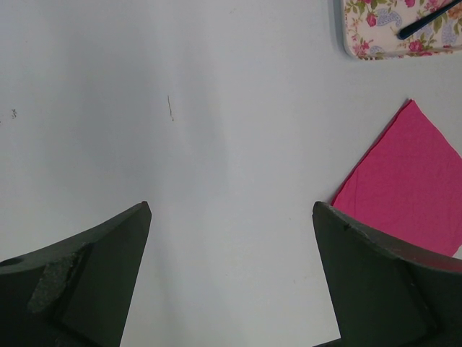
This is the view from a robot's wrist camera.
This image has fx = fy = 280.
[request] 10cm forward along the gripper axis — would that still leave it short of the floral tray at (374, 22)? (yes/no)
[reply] yes
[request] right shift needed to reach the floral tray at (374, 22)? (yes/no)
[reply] yes
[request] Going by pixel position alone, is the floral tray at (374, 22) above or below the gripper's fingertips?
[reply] above
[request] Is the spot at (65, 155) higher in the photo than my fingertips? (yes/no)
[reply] yes
